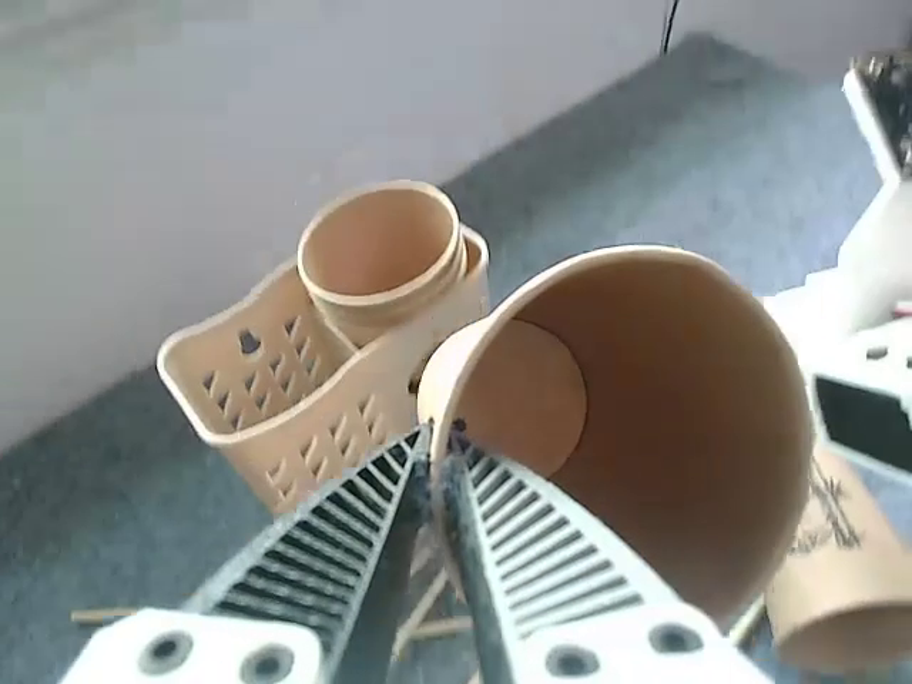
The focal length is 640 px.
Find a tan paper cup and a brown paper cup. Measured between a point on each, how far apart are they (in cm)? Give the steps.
Tan paper cup: at (381, 252), depth ≈ 32.7 cm
Brown paper cup: at (841, 590), depth ≈ 27.0 cm
Gap in the image plane ≈ 24.9 cm
Depth gap = 32.7 - 27.0 = 5.7 cm
Total distance = √(gap in the image plane² + depth gap²) = √(24.9² + 5.7²) = 25.5 cm
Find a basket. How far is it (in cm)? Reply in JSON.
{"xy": [274, 388], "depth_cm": 33.6}
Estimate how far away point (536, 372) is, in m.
0.21
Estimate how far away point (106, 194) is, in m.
0.43
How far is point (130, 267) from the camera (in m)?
0.47
